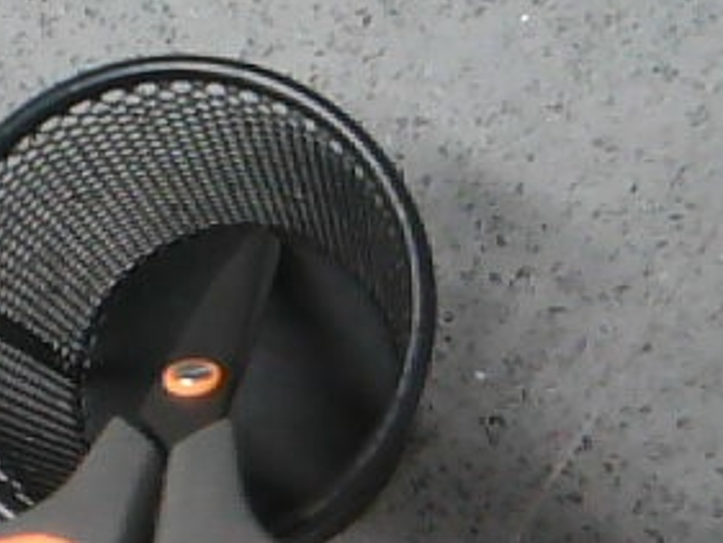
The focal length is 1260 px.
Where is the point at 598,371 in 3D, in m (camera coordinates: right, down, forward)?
(0.055, 0.024, 0.300)

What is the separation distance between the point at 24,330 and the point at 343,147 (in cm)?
8.4

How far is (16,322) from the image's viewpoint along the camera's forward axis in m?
0.255

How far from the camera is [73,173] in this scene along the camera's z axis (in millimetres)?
241

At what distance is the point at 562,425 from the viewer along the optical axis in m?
0.297

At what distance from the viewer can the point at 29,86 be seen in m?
0.322

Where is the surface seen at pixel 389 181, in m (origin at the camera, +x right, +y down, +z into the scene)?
(0.005, -0.015, 0.210)

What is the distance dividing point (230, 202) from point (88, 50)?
74 millimetres

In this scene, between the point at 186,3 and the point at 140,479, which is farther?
the point at 186,3

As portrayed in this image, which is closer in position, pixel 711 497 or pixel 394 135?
pixel 711 497

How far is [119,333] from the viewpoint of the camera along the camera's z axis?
29.3 centimetres

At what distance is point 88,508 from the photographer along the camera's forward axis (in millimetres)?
139

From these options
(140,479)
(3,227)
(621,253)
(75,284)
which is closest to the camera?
(140,479)

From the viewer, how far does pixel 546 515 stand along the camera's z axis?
292mm

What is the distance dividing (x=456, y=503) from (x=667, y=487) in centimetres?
4.8

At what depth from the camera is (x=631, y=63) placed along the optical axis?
0.319 meters

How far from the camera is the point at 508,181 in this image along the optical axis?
1.025 feet

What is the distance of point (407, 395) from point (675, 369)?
0.387 feet

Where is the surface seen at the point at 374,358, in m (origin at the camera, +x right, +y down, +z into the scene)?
(0.003, 0.020, 0.284)

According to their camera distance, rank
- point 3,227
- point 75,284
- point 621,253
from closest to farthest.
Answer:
point 3,227 → point 75,284 → point 621,253

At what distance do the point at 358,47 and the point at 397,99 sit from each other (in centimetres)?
1.7

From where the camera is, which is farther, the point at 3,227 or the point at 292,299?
the point at 292,299

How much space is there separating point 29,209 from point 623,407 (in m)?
0.144
